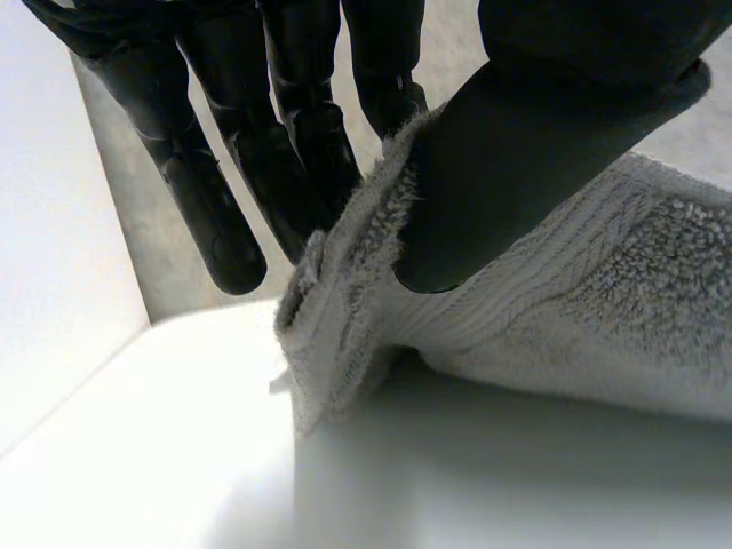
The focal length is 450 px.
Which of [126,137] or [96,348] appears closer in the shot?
[96,348]

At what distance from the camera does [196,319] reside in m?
0.630

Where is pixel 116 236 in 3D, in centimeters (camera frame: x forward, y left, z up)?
(59.8, 33.6, 5.7)

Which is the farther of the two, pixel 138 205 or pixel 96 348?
pixel 138 205

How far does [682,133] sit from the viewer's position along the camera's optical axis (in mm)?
643

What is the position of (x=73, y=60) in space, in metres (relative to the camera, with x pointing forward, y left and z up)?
(0.571, 0.377, 0.281)

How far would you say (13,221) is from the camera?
0.421 metres

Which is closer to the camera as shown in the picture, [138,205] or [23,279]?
[23,279]

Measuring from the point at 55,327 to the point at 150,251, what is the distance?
0.704ft

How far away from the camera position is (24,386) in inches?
15.49

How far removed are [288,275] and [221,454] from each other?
1.248 feet

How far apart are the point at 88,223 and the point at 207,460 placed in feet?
1.247

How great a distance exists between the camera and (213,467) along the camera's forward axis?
11.63 inches

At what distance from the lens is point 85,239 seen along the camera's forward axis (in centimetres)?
52.6

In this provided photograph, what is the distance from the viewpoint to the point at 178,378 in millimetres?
443

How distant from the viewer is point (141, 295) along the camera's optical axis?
0.637m

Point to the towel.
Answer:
(548, 309)

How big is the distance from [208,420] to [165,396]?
83 mm
